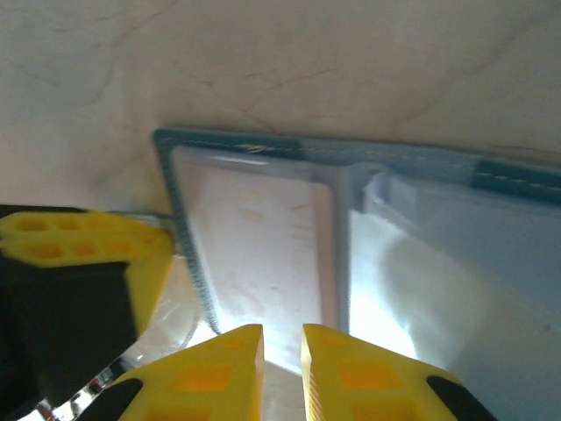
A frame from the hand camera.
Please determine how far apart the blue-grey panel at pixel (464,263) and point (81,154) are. 164 millimeters
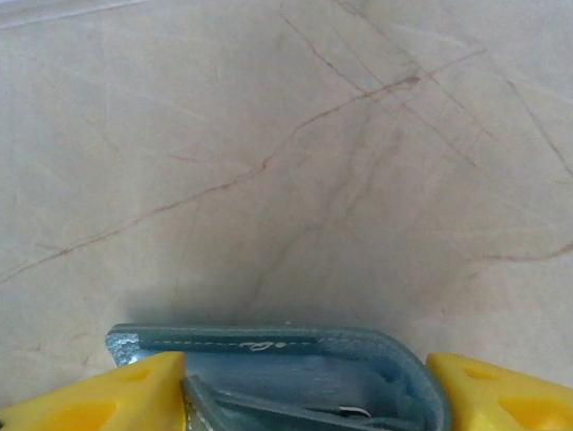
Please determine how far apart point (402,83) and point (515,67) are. 22 millimeters
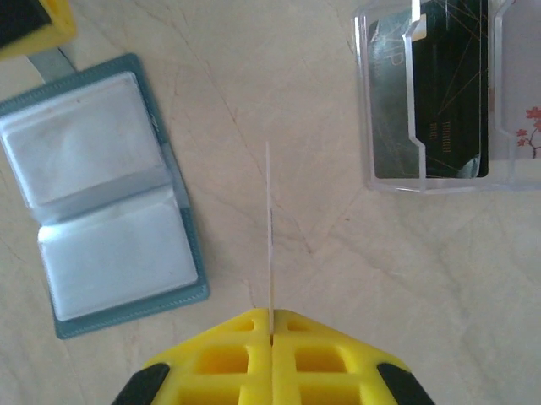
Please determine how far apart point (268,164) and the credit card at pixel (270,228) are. 41 millimeters
